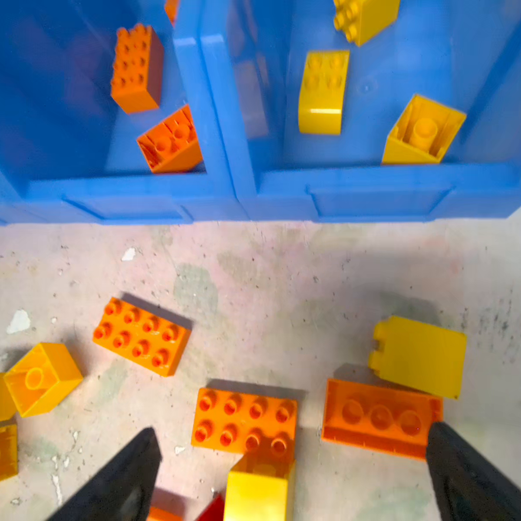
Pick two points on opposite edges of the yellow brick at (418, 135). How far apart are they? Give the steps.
Physical size ~ 3.2 cm
Edge pixels: (397, 123), (446, 151)
Size in the image = sqrt((446 - 397)**2 + (151 - 123)**2) = 56 px
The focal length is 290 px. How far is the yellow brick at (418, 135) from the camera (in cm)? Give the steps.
Depth = focal length * physical size / size in the image = 290 * 3.2 / 56 = 16.6 cm
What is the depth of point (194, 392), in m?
0.202
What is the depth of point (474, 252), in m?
0.193
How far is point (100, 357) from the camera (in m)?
0.219
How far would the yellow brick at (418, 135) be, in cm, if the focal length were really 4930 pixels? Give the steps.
Depth = focal length * physical size / size in the image = 4930 * 3.2 / 56 = 281.7 cm
